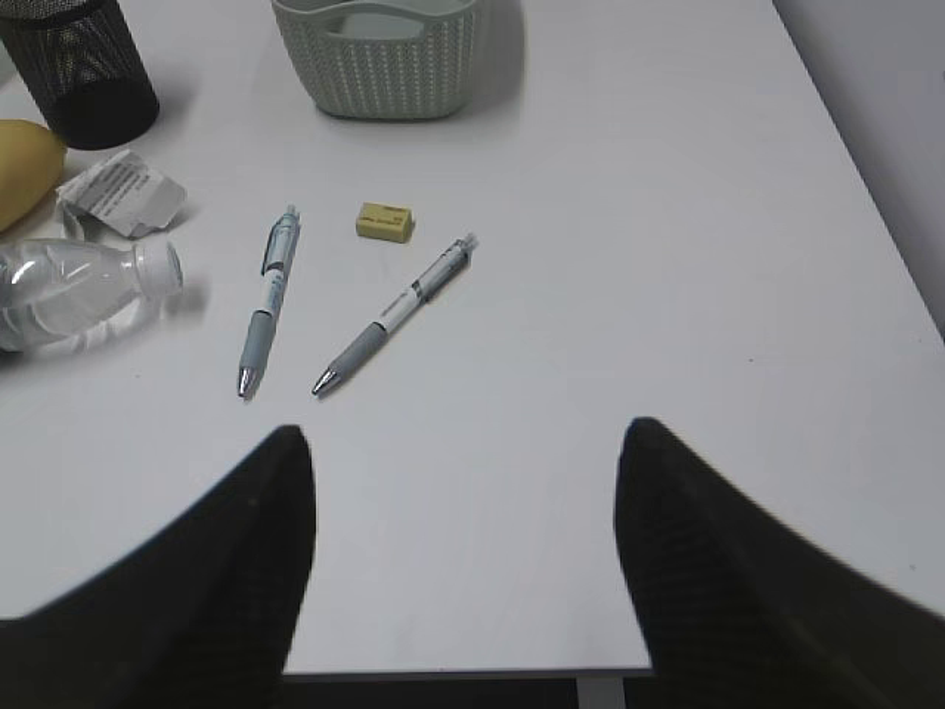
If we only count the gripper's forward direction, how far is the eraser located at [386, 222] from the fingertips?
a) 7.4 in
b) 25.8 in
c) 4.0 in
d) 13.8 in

d

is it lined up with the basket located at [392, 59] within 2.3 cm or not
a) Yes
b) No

b

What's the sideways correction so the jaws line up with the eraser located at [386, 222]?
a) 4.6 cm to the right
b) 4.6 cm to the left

b

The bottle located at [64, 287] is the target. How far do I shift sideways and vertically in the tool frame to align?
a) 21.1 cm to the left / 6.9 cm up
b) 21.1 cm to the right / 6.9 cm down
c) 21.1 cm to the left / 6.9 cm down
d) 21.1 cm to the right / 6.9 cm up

c

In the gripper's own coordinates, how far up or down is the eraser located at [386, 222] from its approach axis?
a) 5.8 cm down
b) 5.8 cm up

a

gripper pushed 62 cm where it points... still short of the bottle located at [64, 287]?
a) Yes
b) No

b

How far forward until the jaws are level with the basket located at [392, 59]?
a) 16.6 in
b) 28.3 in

a

